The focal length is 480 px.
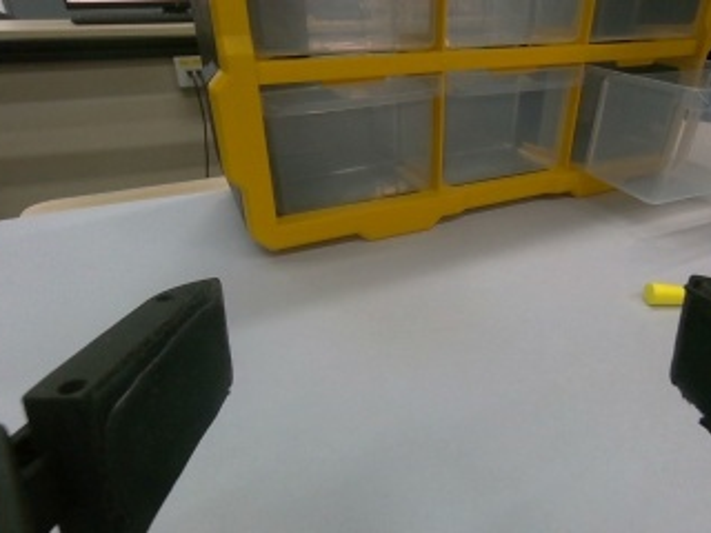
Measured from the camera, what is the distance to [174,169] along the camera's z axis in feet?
4.553

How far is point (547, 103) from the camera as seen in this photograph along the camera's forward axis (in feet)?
1.169

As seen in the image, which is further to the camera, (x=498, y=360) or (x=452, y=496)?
(x=498, y=360)

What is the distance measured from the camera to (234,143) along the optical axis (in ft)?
0.906

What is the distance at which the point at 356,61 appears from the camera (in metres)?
0.283

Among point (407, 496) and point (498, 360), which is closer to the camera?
point (407, 496)

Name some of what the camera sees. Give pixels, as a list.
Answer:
- pulled-out clear drawer [698, 127]

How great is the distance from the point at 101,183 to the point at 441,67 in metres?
1.279

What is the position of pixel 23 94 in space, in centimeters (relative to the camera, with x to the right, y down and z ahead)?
(-78.1, -40.8, 121.7)

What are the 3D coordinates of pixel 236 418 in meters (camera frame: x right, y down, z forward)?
(-0.048, 0.063, 0.205)

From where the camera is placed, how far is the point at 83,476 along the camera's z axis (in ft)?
0.203

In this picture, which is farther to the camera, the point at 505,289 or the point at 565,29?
the point at 565,29

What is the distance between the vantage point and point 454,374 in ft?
0.721

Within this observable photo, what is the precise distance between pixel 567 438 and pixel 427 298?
4.41 inches

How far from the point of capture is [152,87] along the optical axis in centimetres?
127.9

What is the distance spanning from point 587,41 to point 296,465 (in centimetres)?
34.5

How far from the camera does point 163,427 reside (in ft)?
0.239

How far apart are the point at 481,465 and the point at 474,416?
24mm
